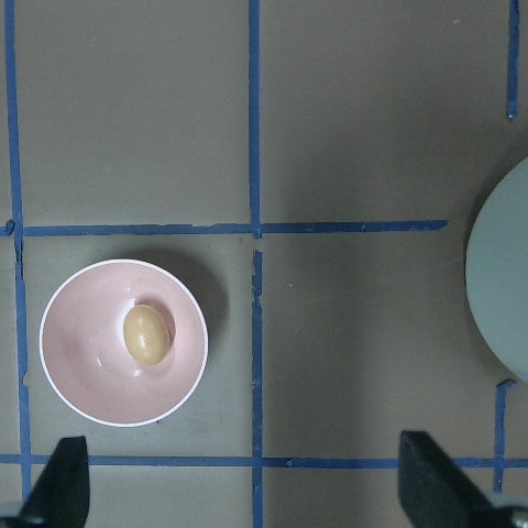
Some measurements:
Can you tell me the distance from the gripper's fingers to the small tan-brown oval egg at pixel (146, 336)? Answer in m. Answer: 0.326 m
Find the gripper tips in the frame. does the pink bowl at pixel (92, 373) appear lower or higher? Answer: higher
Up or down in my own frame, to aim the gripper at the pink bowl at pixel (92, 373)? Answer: down
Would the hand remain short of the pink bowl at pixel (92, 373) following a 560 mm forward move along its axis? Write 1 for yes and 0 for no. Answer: 0
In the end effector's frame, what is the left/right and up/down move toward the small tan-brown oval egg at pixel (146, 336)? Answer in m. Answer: 0.065 m left, 0.044 m down
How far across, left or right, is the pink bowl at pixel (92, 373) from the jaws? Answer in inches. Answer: 4.6 in left
